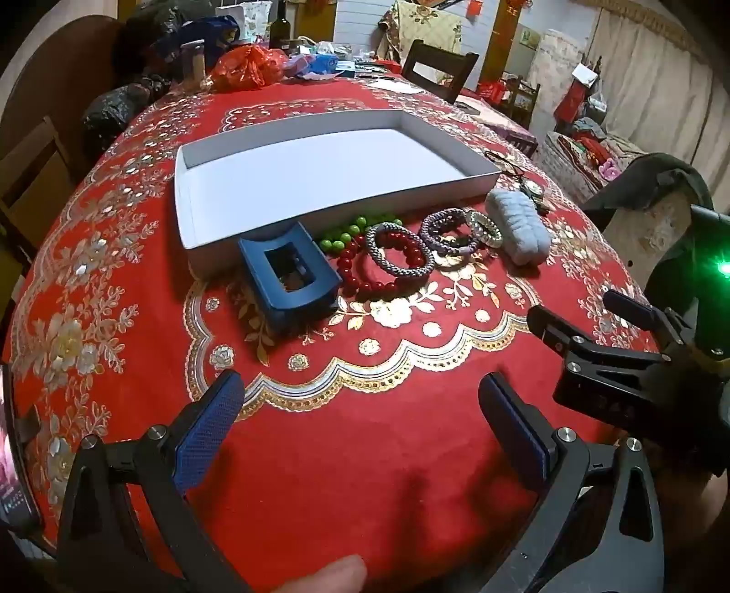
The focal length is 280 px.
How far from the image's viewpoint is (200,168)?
0.922 feet

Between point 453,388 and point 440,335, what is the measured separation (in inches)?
1.50

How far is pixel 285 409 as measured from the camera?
0.145m

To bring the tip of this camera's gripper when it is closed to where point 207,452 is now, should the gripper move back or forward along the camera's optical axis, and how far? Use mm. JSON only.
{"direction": "back", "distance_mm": 55}

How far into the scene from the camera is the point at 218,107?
0.444 metres

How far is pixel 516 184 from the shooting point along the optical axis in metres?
0.349

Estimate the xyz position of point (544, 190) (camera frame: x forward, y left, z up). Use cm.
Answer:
(35.8, -29.5, 17.3)

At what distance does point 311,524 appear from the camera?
10.9 centimetres

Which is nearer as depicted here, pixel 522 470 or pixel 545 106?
pixel 522 470

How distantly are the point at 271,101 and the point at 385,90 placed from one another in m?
0.318

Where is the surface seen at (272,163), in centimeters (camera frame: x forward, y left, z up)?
(29.0, 10.3, 15.6)

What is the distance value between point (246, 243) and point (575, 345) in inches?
8.03

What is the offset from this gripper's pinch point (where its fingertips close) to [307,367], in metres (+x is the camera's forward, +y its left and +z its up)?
(0.032, 0.032, -0.006)

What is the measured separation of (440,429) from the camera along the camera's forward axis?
0.148 metres

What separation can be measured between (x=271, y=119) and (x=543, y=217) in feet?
1.473

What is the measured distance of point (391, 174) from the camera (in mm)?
297

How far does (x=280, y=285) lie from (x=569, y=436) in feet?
0.526

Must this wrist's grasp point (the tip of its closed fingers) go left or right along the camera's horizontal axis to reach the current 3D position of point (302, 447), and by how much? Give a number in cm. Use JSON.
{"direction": "left", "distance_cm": 3.1}

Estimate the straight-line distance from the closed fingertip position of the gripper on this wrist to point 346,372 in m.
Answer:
0.035

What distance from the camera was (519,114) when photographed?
2421mm

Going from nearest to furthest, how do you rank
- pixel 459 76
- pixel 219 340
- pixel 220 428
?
pixel 220 428, pixel 219 340, pixel 459 76

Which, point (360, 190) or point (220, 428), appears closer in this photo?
point (220, 428)

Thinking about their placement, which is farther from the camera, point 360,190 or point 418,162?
point 418,162

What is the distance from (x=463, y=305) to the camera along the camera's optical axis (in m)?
0.202

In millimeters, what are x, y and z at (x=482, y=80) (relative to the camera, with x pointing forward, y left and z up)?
(2395, -1478, 2647)

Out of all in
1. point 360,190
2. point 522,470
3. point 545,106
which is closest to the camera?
point 522,470

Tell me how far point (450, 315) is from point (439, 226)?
0.089 metres
